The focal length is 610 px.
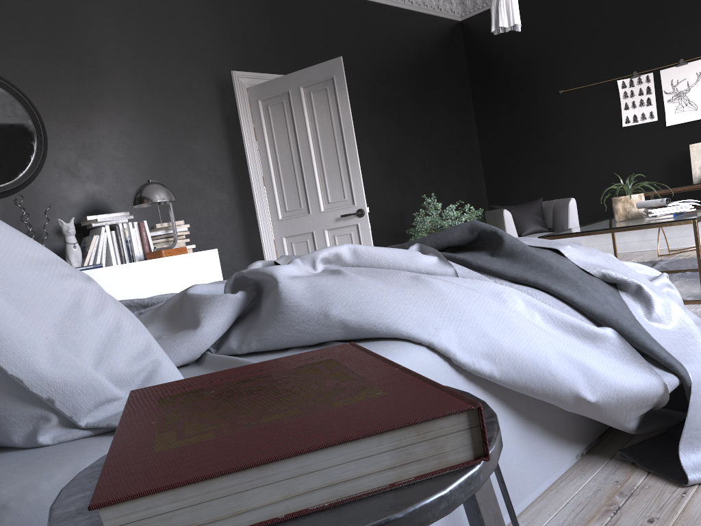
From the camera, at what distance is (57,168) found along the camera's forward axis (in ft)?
15.1

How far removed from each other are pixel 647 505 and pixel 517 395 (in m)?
0.44

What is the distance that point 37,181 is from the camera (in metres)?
4.49

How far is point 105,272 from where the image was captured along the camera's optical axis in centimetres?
414

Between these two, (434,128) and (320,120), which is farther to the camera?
(434,128)

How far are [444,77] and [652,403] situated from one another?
23.9 ft

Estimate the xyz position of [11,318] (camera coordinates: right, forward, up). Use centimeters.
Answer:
(-53, 95, -7)

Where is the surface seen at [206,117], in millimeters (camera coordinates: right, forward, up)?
(-1319, 5557, 1443)

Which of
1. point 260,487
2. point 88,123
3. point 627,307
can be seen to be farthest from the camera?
point 88,123

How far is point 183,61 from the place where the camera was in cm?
542

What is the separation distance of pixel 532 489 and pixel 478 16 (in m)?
8.06

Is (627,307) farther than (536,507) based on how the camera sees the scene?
Yes

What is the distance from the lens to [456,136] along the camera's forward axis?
27.6ft

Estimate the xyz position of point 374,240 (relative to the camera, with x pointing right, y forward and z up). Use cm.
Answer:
(28, 707, 40)

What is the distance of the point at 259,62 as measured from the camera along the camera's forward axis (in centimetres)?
604

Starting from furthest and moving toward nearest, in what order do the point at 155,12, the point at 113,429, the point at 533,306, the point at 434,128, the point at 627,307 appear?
the point at 434,128
the point at 155,12
the point at 627,307
the point at 533,306
the point at 113,429

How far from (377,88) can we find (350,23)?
0.79 m

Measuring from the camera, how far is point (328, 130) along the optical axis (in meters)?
5.56

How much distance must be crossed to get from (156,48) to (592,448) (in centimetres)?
479

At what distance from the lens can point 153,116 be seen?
17.0 feet

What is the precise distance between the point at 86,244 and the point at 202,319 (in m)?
3.30

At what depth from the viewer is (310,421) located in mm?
473

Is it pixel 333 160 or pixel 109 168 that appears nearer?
pixel 109 168
